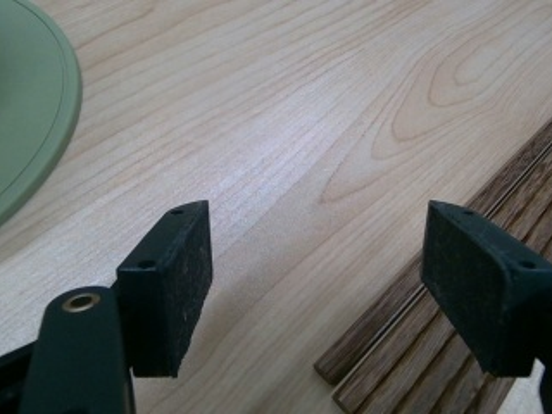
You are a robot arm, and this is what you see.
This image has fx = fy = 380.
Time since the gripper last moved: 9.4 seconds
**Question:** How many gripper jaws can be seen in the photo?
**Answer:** Two

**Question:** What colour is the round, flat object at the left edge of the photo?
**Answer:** Muted green

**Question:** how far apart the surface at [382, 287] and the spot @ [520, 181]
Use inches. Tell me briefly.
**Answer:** The distance is about 3.1 inches.

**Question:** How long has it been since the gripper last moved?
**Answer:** It has been 9.4 seconds since the gripper last moved.

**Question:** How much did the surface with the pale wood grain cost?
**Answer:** I can't tell its price from the photo.

